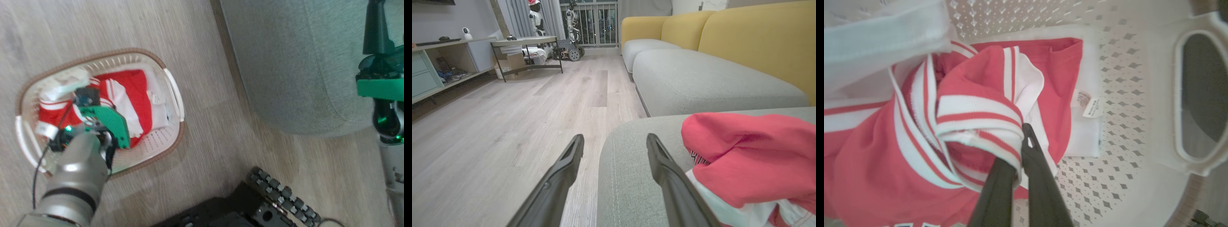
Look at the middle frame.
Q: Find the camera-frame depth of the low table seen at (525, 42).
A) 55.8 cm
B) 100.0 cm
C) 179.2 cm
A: C
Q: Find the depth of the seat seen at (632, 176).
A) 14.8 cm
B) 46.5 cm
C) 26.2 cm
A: C
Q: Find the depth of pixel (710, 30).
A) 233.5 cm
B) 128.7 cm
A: B
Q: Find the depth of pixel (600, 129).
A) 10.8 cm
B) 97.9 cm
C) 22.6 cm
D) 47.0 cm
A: B
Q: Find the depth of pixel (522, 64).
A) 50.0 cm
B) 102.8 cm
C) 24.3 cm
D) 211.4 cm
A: D
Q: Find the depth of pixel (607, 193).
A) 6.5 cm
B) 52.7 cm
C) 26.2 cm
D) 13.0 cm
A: C
